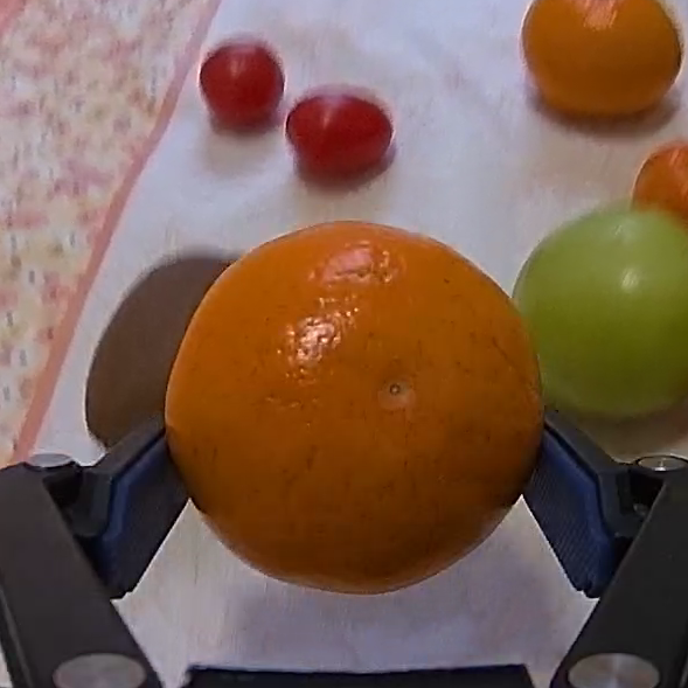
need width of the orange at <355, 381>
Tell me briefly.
Maybe 55 mm.

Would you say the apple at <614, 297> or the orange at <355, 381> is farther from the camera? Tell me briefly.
Probably the apple.

